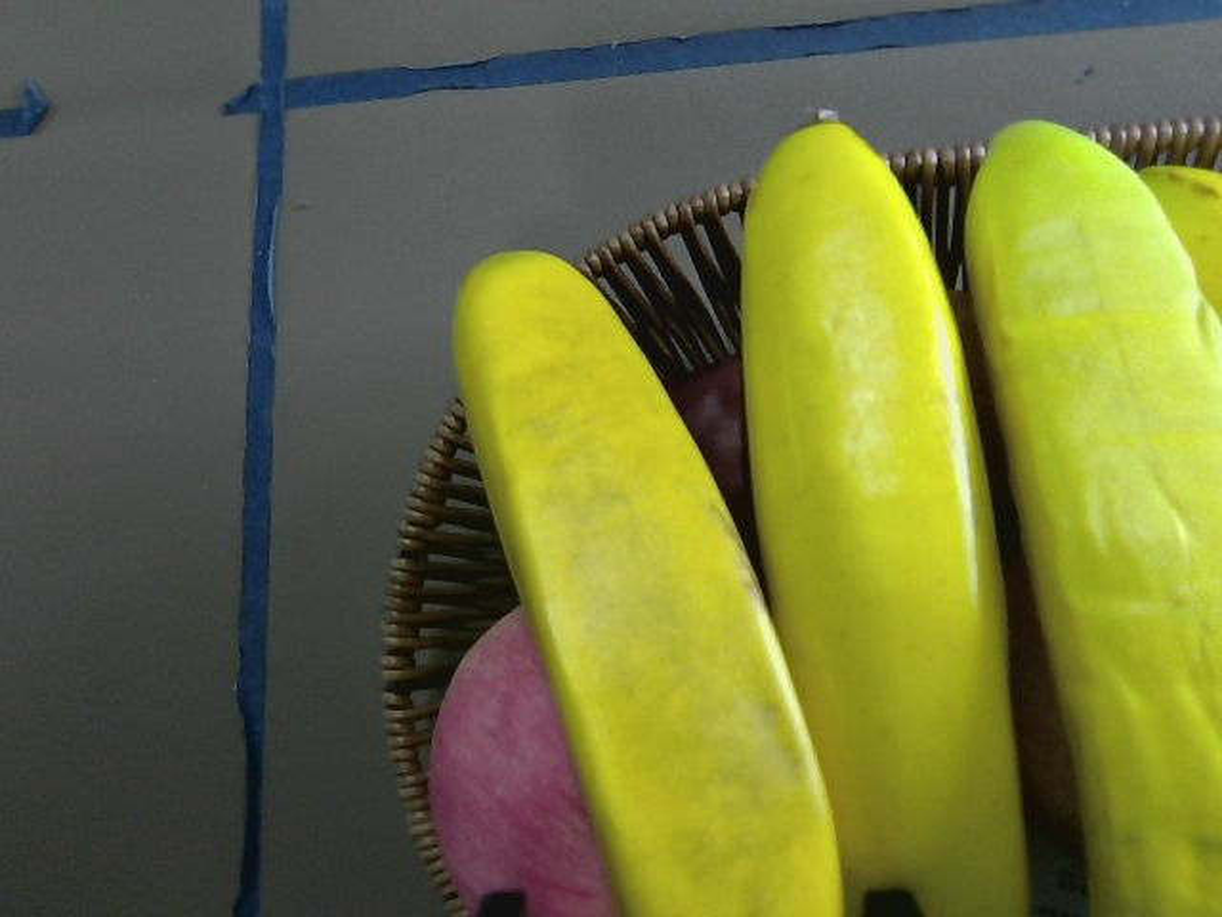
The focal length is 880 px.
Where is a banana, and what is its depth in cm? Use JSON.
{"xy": [701, 782], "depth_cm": 13.1}
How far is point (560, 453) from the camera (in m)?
0.154
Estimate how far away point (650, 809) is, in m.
0.130
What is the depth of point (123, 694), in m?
0.286
